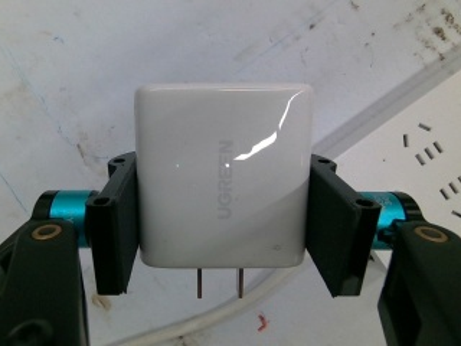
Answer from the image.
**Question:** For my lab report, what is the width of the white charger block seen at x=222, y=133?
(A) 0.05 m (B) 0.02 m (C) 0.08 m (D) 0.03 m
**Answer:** A

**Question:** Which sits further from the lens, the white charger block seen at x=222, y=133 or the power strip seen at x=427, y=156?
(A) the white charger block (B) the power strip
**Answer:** B

